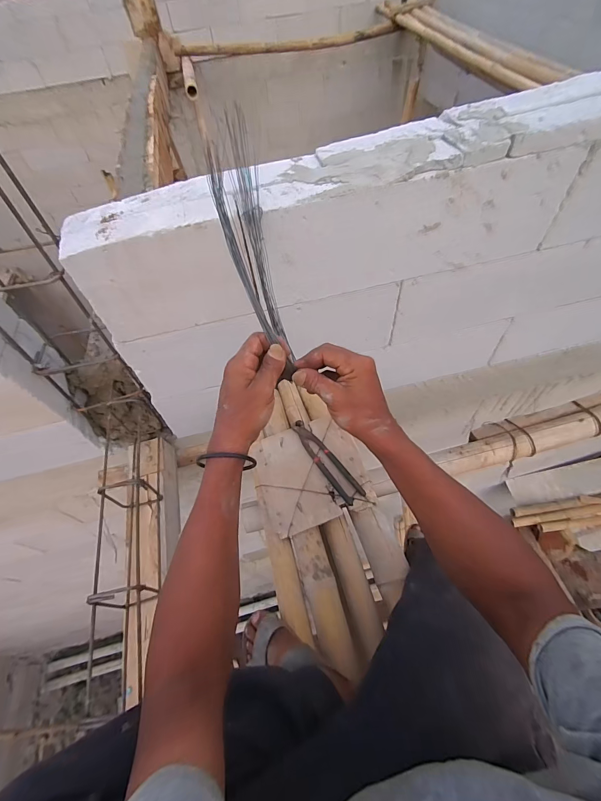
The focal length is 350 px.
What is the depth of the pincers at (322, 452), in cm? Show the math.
Edge pixels: (296, 421), (357, 499)
Real size ≈ 21.3 cm
Apparent size = √((357 - 296)² + (499 - 421)²) = 99 px
Distance = focal length × real size / apparent size = 350 × 21.3 / 99 = 75.3 cm
